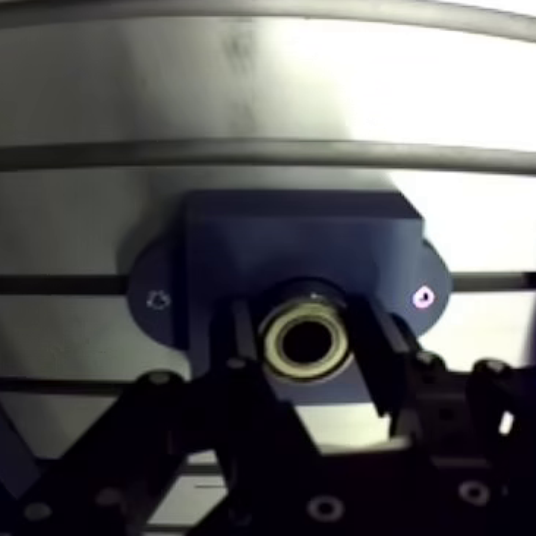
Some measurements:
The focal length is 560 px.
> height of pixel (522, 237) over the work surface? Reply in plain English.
Its height is 0.0cm.
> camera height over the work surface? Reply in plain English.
The camera is at 17.9cm.
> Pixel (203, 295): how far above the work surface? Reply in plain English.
Its height is 2.6cm.
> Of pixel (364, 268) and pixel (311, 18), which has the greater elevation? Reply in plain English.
Pixel (364, 268) is higher.
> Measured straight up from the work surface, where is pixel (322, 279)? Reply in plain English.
It's 2.5cm up.
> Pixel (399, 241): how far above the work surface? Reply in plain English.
Its height is 2.4cm.
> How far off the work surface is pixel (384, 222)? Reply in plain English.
Its height is 2.4cm.
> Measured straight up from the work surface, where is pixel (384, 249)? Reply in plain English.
It's 2.5cm up.
